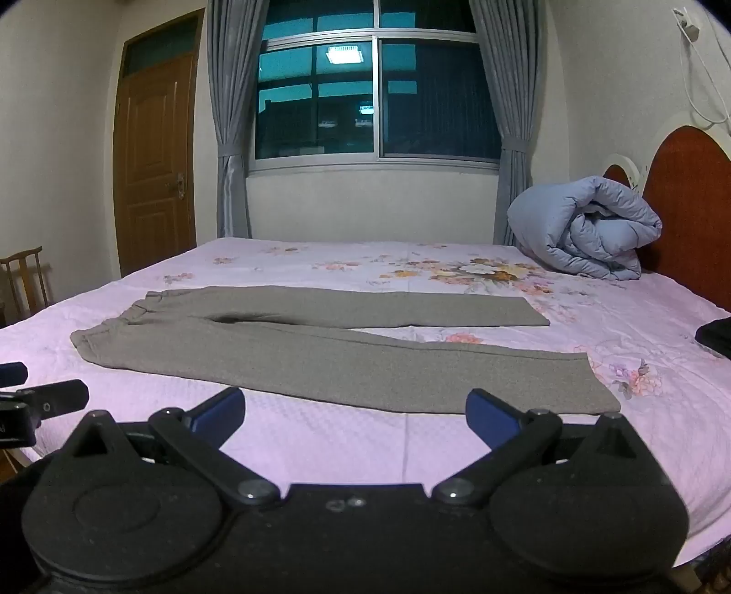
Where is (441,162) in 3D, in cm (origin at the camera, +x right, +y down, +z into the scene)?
(48.7, -94.7, 192.0)

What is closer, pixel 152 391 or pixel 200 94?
pixel 152 391

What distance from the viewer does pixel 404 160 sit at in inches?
76.47

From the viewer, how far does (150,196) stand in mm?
2055

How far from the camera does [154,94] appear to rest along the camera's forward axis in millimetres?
1803

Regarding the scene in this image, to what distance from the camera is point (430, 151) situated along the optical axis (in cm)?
192.8

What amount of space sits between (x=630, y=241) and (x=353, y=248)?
107.5 centimetres

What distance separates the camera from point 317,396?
1.317 feet

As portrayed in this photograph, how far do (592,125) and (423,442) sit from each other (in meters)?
1.97

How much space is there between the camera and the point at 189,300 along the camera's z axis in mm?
746

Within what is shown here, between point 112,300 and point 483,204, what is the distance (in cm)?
197.0

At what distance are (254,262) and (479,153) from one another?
1572mm

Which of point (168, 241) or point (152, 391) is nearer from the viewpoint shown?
point (152, 391)

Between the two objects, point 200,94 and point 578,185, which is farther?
point 200,94

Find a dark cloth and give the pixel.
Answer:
[717, 336]

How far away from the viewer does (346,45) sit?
1740 mm

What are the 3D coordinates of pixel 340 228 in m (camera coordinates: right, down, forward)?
(-0.137, -0.538, 2.063)

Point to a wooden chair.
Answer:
(28,279)

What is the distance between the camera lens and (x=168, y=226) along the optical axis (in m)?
2.11
